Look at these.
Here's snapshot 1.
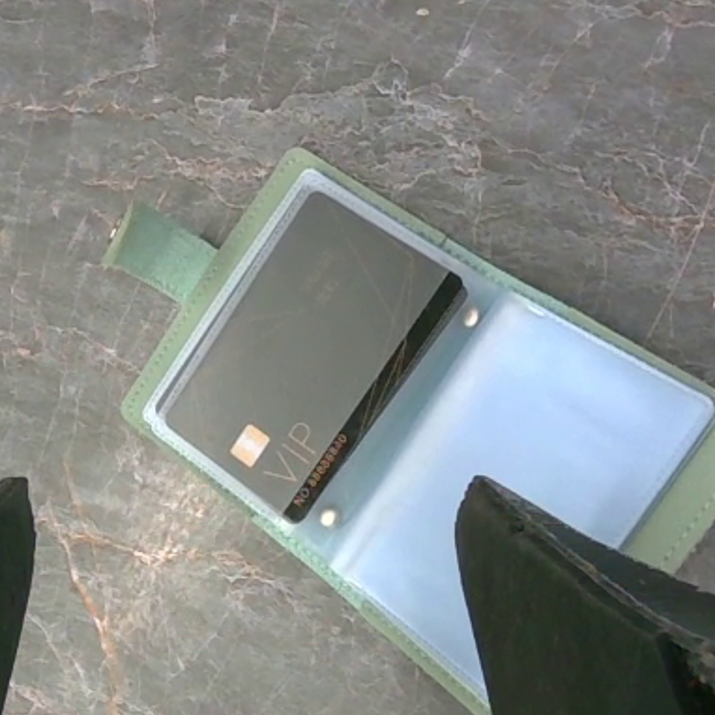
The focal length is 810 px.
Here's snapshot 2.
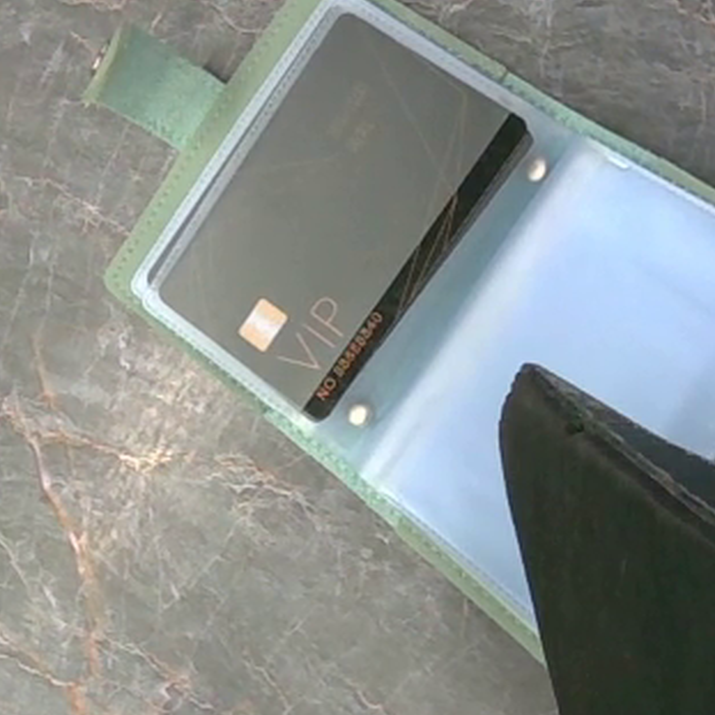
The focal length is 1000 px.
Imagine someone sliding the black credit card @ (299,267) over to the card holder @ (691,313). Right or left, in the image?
Right
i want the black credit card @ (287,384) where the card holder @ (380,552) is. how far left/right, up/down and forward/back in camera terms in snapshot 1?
2.6 centimeters right, 4.8 centimeters down, 1.1 centimeters back
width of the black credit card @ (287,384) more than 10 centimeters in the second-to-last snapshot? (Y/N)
N
